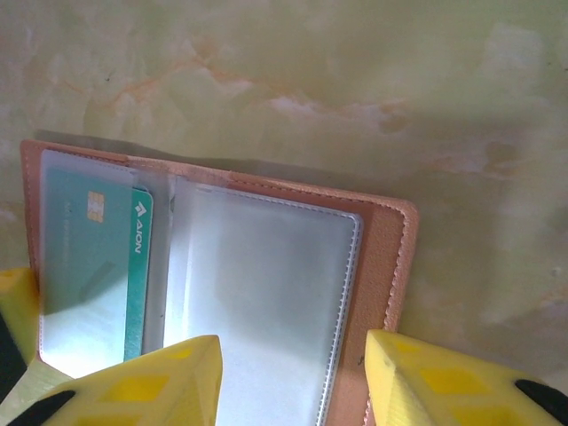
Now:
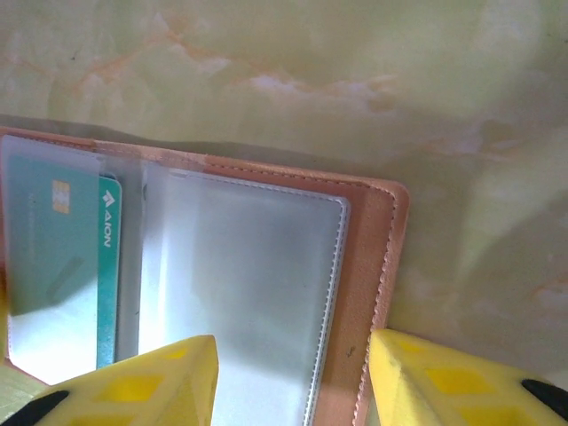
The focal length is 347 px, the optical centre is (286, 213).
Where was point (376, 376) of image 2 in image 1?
moved
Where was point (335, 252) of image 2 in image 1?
[348, 265]
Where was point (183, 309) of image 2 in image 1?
[205, 312]
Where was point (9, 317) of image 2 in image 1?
[41, 315]
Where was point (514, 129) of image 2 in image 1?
[517, 150]
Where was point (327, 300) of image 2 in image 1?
[340, 310]
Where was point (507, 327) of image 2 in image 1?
[511, 335]
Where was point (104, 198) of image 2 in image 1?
[136, 208]
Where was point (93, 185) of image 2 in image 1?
[127, 196]
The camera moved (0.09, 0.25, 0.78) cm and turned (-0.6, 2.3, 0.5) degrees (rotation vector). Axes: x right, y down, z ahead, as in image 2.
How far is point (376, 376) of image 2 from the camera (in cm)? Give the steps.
Same point in image 1: it moved, so can't triangulate
Depth ≈ 8.7 cm
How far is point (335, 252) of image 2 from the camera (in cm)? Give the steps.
Same point in image 1: (348, 265)
Lens distortion: small
Without the rotation = (348, 265) rotated by (0.6, -2.3, -0.5) degrees = (334, 260)
Shift in y = 260 - 252 = 8 px, too small to triangulate
Depth ≈ 9.9 cm
